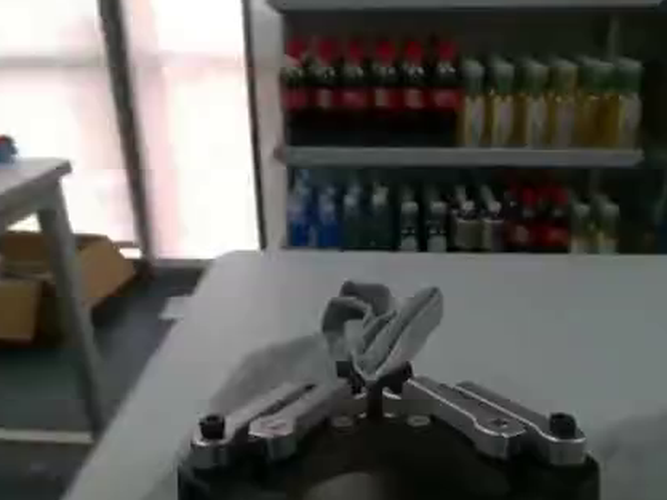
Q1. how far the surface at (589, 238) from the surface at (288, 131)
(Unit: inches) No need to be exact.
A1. 32

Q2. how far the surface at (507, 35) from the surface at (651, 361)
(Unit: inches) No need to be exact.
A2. 53

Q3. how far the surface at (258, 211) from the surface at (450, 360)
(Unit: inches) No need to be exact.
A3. 37

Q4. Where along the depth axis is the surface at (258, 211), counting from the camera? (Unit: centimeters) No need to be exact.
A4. 129

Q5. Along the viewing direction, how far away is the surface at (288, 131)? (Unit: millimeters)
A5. 1340

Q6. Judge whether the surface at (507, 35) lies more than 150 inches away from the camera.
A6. no

